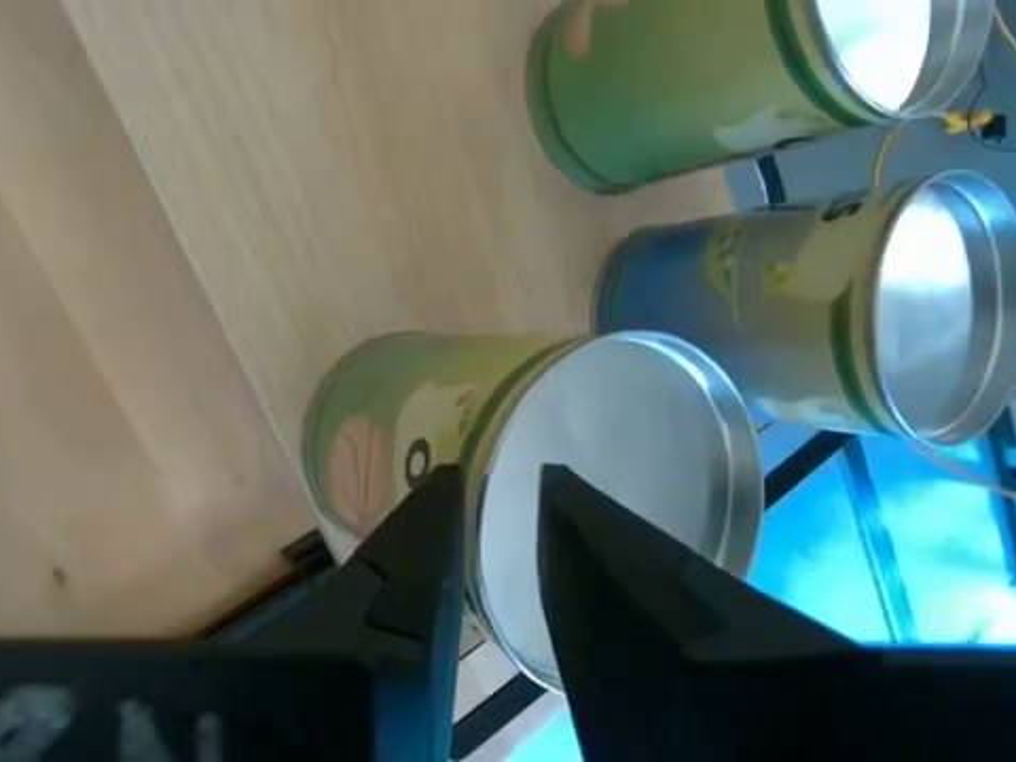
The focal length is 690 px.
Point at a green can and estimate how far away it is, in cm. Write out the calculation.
Location: (682, 85)
Opposite edges: (528, 96), (955, 96)
Size in the image = 955 − 528 = 427 px
Actual size ≈ 11.3 cm
Depth = focal length × actual size ÷ size in the image = 690 × 11.3 ÷ 427 = 18.3 cm
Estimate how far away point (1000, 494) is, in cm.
228.9
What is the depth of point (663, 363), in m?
0.133
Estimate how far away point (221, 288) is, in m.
0.187
